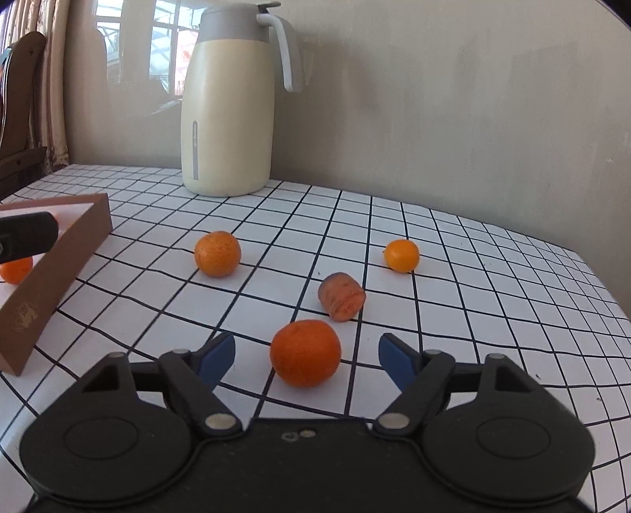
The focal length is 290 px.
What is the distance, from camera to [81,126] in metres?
0.509

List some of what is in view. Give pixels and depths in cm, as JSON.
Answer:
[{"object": "reddish-brown fruit chunk", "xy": [342, 296], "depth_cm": 19.8}, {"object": "small orange", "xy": [401, 255], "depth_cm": 25.7}]

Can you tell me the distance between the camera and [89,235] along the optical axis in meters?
0.234

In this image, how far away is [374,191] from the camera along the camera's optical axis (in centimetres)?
46.5

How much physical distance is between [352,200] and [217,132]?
0.688ft

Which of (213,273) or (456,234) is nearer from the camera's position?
(213,273)

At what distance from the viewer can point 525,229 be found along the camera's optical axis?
42.4cm

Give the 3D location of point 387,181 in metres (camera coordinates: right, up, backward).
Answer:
(0.129, 0.140, -0.451)

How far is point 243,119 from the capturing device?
0.331 m

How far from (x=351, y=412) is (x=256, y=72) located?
37.2 cm

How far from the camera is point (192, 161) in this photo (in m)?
0.352

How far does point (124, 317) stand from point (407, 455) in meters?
0.208

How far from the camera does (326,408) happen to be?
0.151m

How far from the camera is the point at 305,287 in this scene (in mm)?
240

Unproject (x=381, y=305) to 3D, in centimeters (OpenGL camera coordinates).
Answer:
(5.9, -3.0, -23.0)

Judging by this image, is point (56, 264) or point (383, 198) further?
point (383, 198)

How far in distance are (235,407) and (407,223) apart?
313 millimetres
